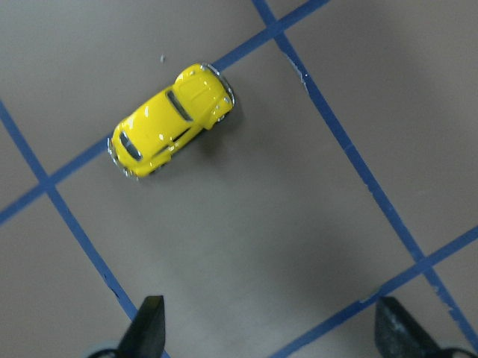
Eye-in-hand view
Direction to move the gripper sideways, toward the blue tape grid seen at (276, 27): right.
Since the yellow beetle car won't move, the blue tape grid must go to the left in the image to meet it.
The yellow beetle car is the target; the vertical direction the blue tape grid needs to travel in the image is down.
